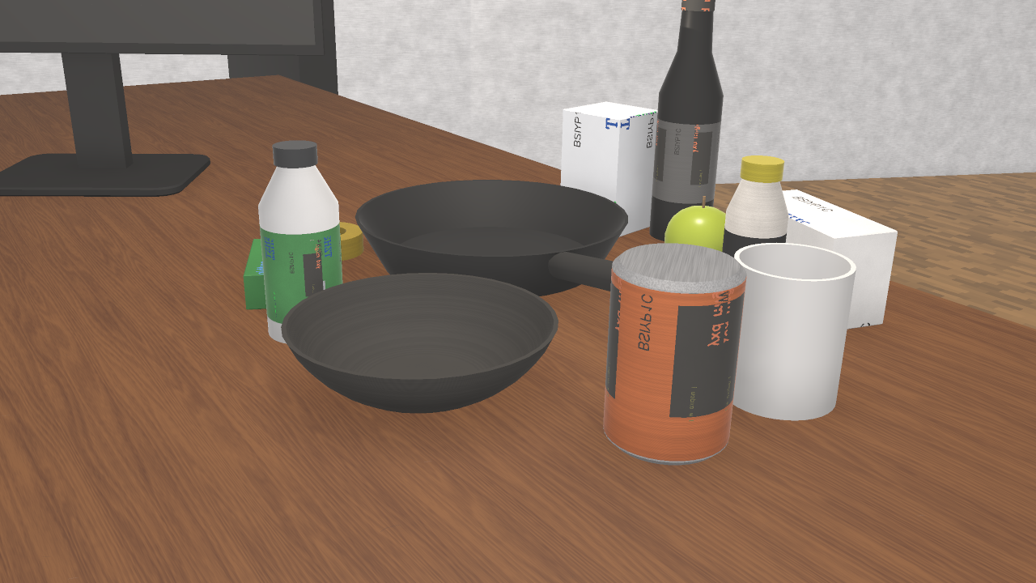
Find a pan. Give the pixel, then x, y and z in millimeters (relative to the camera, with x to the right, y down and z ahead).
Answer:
(496, 231), at (-21, -58, 934)

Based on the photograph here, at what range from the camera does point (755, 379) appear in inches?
23.29

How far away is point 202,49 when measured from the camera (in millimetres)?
1071

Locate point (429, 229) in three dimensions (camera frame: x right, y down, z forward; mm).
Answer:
(-86, -60, 928)

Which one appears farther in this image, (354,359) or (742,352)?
(354,359)

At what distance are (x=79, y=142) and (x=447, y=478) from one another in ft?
2.62

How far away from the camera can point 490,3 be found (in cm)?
353.1

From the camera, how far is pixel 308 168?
66.1cm

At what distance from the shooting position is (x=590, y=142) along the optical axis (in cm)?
92.1

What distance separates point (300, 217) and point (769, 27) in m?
3.47

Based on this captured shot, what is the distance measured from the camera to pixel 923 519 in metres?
0.49

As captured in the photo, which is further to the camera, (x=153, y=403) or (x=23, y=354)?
(x=23, y=354)

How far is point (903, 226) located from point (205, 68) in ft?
8.38

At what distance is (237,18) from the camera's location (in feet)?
3.48

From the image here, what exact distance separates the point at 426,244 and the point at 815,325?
1.385 feet

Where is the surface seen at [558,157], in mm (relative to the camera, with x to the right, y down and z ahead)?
(158, -530, 3791)

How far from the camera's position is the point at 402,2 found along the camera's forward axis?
3.47 m

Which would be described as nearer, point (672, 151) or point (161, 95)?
point (672, 151)

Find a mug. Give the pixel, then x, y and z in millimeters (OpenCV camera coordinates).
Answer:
[792,329], at (164, 23, 571)
